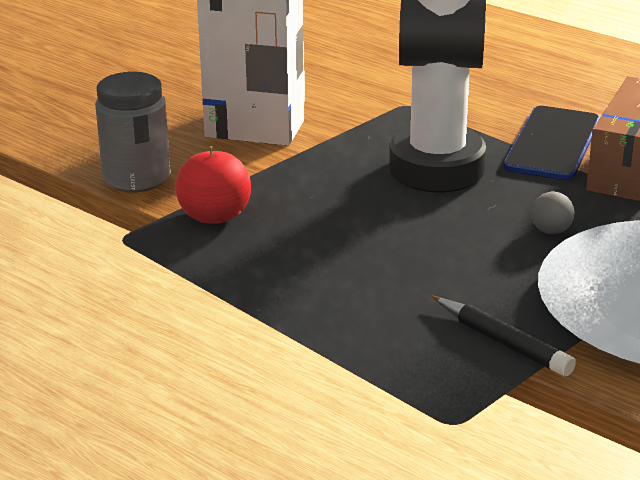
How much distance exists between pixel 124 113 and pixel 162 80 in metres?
0.294

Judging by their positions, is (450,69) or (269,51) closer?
(450,69)

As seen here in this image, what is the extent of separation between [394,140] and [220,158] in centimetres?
20.1

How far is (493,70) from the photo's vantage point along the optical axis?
166.4 cm

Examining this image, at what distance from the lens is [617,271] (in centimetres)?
126.4

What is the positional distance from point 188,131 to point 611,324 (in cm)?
55.5

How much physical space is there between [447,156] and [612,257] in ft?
0.688

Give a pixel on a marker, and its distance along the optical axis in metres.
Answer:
(510, 337), 1.157 metres

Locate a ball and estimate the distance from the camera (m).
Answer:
(552, 213), 1.304 m

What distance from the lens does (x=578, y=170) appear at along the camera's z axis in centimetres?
144.2

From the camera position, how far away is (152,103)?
1.368 meters

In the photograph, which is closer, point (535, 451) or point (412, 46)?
point (412, 46)

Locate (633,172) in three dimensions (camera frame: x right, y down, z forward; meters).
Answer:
(0.310, -0.067, 1.372)

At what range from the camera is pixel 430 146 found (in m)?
1.398

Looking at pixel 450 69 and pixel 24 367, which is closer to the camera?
pixel 450 69

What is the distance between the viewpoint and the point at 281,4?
1414 mm

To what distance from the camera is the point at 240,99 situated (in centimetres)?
148.1

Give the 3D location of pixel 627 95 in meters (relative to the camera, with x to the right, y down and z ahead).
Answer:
(0.318, -0.149, 1.434)

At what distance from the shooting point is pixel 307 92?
1.614 metres
